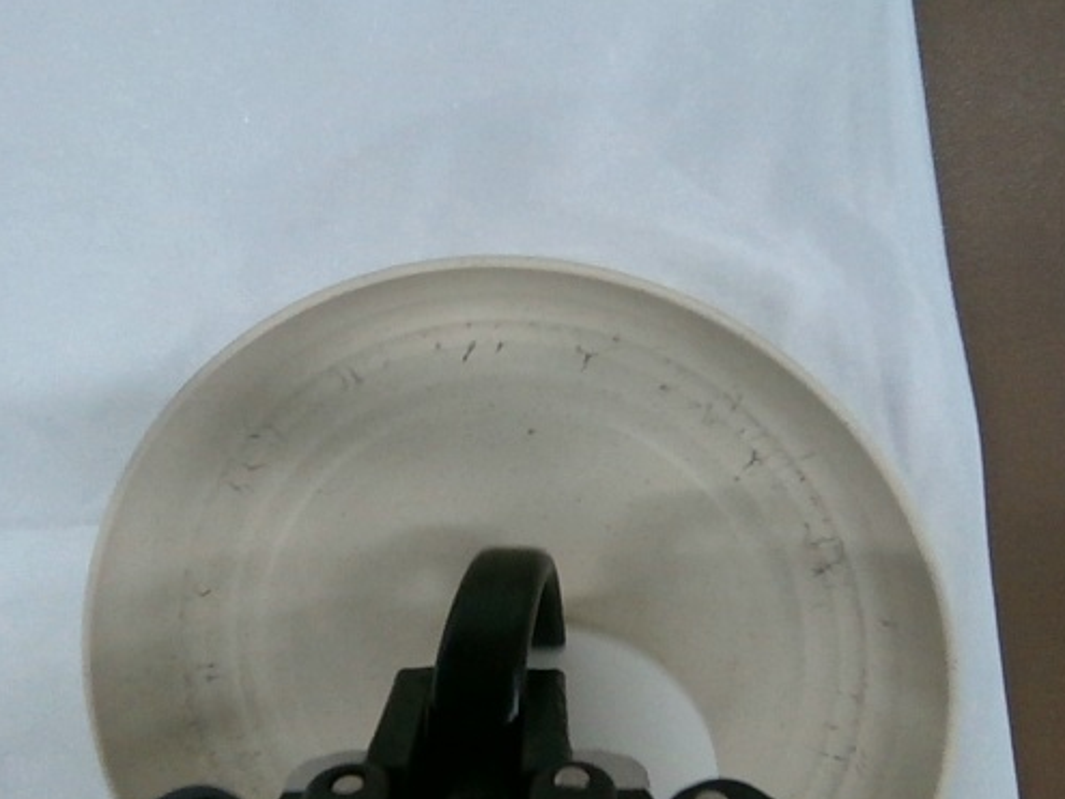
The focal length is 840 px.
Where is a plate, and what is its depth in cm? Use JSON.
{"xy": [427, 414], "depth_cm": 22.3}
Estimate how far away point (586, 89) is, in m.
0.214
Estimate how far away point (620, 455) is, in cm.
22.0
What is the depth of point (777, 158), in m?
0.212
